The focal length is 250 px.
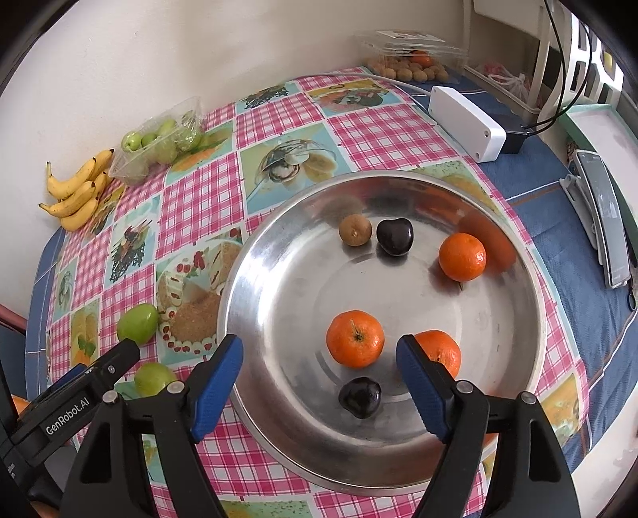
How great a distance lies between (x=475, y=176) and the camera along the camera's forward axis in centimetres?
20.5

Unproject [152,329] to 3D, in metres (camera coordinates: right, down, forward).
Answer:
(-0.158, 0.053, 0.192)

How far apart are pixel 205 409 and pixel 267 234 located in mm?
141

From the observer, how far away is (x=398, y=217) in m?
0.197

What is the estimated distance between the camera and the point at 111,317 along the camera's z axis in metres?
0.226

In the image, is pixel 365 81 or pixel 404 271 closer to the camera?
pixel 404 271

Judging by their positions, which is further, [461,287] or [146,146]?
[146,146]

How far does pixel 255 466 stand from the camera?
142mm

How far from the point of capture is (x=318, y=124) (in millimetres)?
273

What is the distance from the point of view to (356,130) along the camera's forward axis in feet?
0.847

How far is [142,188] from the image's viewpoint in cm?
31.0

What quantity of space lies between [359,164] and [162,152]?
0.973 feet

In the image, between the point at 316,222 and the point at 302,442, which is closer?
the point at 302,442

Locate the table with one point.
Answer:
[578, 254]

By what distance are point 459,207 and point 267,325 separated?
179 millimetres

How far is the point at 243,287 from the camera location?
175mm

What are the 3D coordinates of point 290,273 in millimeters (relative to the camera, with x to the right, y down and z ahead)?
(-22, -1, 197)

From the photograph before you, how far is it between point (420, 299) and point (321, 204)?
0.109 metres
